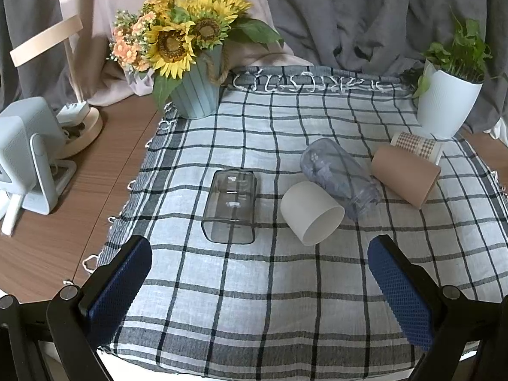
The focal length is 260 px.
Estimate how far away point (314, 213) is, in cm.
30.2
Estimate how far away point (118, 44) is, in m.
0.36
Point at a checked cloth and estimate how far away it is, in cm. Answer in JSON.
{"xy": [275, 309], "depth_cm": 27.8}
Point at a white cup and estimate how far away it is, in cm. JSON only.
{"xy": [311, 212], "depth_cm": 30.5}
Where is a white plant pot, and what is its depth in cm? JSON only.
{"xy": [445, 106], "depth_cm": 44.1}
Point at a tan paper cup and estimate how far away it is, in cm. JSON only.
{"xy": [404, 171], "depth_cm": 35.6}
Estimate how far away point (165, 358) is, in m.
0.23
